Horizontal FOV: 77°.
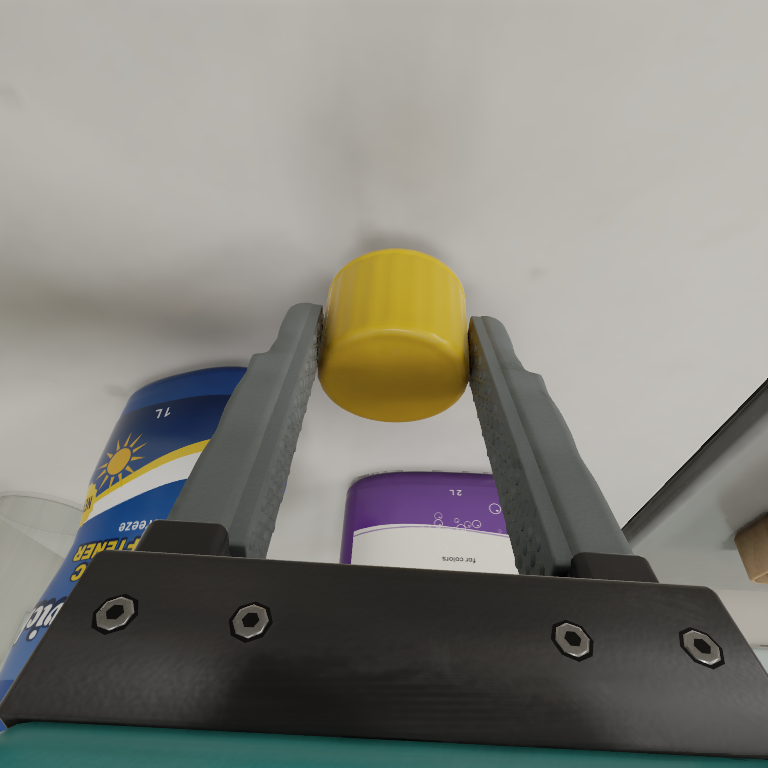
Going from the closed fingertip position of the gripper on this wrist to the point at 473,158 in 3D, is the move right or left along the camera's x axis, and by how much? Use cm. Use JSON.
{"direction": "right", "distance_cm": 2.8}

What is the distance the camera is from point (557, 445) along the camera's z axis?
0.104m

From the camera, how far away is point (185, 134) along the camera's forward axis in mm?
172

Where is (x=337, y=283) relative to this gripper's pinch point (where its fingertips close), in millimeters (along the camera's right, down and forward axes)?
(-19, -16, -5)

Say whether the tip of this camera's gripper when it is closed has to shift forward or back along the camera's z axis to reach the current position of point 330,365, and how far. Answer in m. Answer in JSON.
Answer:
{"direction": "back", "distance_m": 0.018}

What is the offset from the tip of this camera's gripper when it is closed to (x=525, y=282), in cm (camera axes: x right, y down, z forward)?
(6.0, -2.8, 5.0)

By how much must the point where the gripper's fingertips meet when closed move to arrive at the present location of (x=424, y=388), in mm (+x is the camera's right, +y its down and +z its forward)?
(9, 19, -11)

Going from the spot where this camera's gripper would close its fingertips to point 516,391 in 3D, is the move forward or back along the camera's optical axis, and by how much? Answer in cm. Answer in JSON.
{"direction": "back", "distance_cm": 4.6}

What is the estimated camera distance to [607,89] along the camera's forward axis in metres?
0.155

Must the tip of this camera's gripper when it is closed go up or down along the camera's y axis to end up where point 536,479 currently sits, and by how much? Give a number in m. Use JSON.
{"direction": "down", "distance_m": 0.037}

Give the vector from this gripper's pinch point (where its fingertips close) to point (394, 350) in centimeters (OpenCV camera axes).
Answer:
(-0.1, 0.8, -2.5)

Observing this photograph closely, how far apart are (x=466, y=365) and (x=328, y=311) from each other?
48 mm

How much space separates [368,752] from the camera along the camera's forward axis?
45mm

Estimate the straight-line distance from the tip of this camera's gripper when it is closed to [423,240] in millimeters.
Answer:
56

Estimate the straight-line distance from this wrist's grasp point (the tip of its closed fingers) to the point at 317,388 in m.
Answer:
0.129

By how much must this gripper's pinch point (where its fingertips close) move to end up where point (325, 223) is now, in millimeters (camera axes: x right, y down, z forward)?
(-28, -48, 31)

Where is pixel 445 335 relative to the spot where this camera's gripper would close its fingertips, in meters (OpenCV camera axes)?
(0.014, 0.004, -0.027)

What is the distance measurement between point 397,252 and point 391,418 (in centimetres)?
5.6

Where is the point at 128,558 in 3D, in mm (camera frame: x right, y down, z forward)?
(-32, 22, 61)

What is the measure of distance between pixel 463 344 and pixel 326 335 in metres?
0.042
